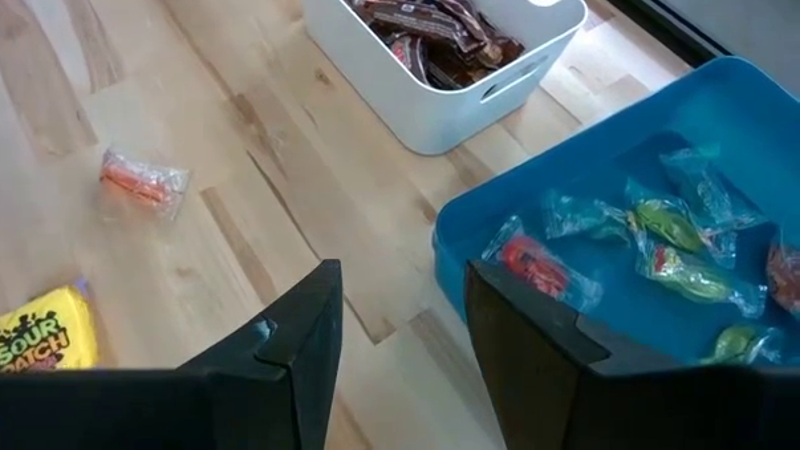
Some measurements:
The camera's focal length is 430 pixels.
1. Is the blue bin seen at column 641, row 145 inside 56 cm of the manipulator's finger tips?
Yes
